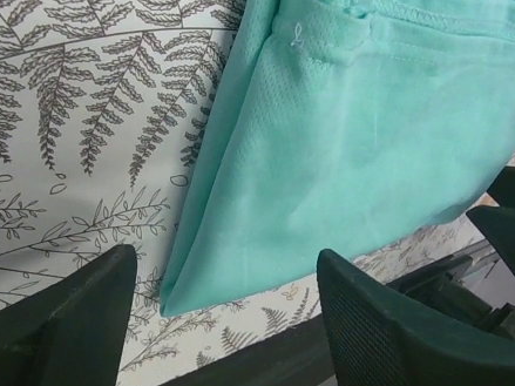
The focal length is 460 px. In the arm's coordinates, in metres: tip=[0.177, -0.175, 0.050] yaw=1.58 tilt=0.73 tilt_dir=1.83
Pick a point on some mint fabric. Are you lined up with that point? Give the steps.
Mint fabric: pixel (395, 62)
Going straight down, the gripper lands at: (160, 203)
Gap right in the picture ≈ 0.111 m
Gap up in the picture ≈ 0.028 m
Picture right, in the arm's axes = (cos(yaw), sin(yaw)) = (cos(1.58), sin(1.58)) = (-0.009, 1.000)
Picture up, in the arm's axes = (-sin(yaw), cos(yaw)) = (-1.000, -0.009)
Move = gap right * picture right + gap up * picture up = 0.111 * (-0.009, 1.000) + 0.028 * (-1.000, -0.009) = (-0.029, 0.111) m
Target = tip + move = (0.177, -0.175) + (-0.029, 0.111) = (0.148, -0.064) m
Distance to move = sqrt((-0.029)^2 + 0.111^2) = 0.115 m
Lined up (within 0.02 m)? 0.115 >= 0.02, so no
